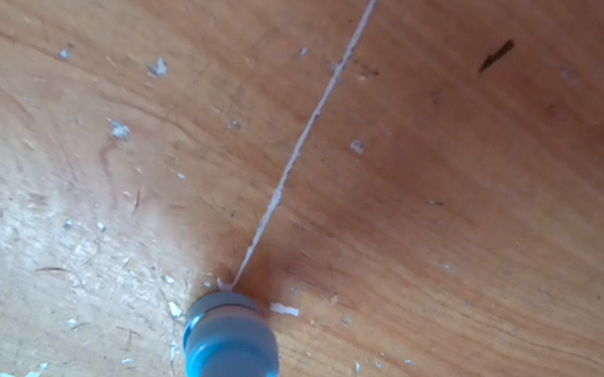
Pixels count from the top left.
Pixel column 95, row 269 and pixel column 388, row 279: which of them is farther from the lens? pixel column 388, row 279
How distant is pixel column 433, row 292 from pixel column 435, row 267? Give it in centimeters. 0.9 cm
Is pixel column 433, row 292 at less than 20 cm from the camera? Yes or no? yes
